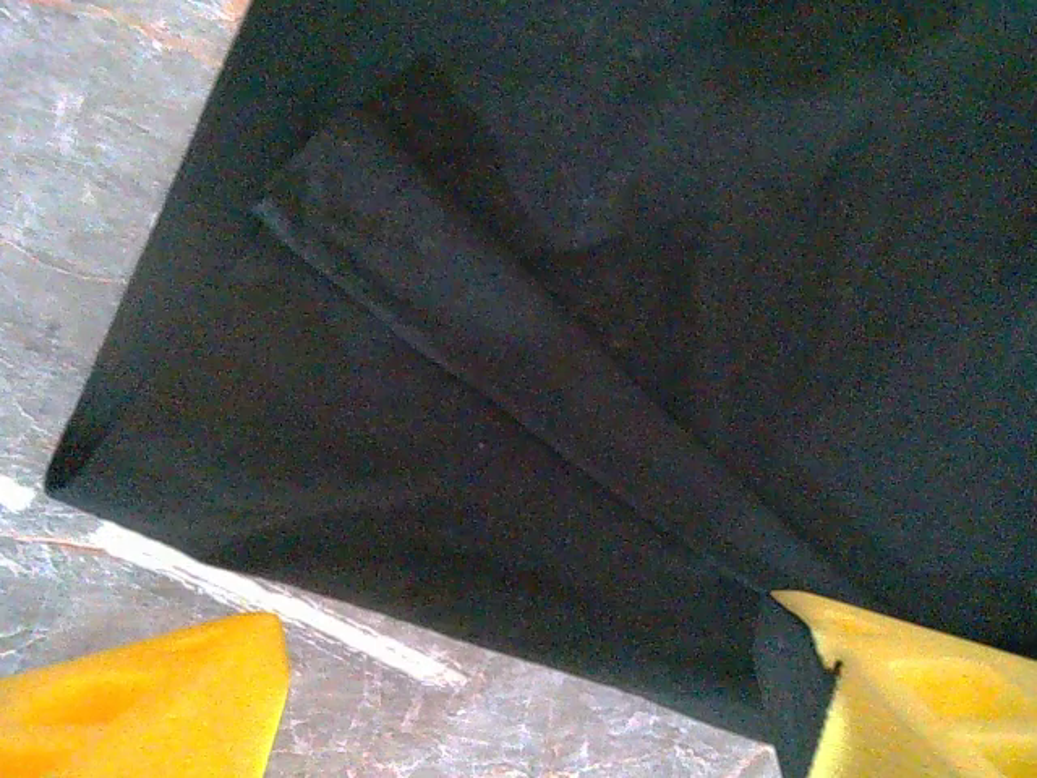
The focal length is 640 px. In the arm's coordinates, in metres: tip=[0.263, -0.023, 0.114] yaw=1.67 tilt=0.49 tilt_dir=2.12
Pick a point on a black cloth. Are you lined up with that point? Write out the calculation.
Black cloth: pixel (553, 331)
Going straight down, the gripper lands at: (365, 435)
Offset right in the picture ≈ 0.061 m
Offset up in the picture ≈ 0.026 m
Picture right, in the arm's axes = (cos(yaw), sin(yaw)) = (cos(1.67), sin(1.67)) = (-0.099, 0.995)
Picture up, in the arm's axes = (-sin(yaw), cos(yaw)) = (-0.995, -0.099)
Move = offset right · picture right + offset up · picture up = 0.061 · (-0.099, 0.995) + 0.026 · (-0.995, -0.099) = (-0.032, 0.058) m
New position = tip + move = (0.263, -0.023) + (-0.032, 0.058) = (0.231, 0.035) m
Distance to move = √((-0.032)² + 0.058²) = 0.066 m
Lined up (within 0.02 m)? 0.066 ≥ 0.02, so no
